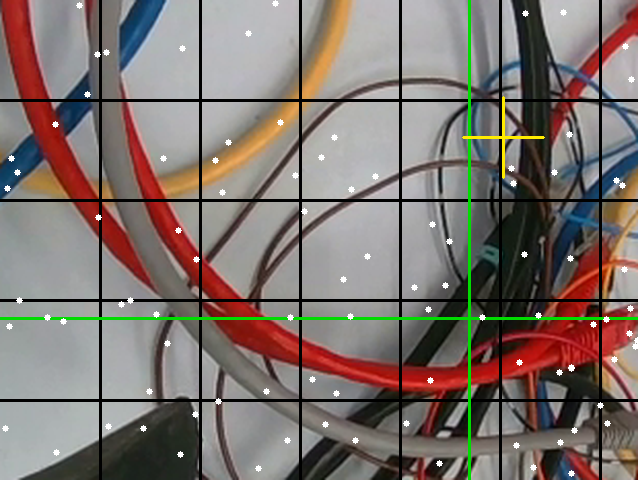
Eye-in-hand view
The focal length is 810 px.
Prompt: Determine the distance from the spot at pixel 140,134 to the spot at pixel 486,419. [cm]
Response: 15.0 centimetres

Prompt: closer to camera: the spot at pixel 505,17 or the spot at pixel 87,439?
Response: the spot at pixel 87,439

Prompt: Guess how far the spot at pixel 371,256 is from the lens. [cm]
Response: 26.6 centimetres

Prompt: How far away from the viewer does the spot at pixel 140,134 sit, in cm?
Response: 23.5 centimetres

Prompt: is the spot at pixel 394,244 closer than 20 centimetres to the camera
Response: nope

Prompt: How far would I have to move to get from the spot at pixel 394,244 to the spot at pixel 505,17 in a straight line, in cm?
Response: 9.5 centimetres

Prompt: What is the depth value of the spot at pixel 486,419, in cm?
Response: 28.2 centimetres

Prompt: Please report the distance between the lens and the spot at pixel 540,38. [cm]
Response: 26.9 centimetres

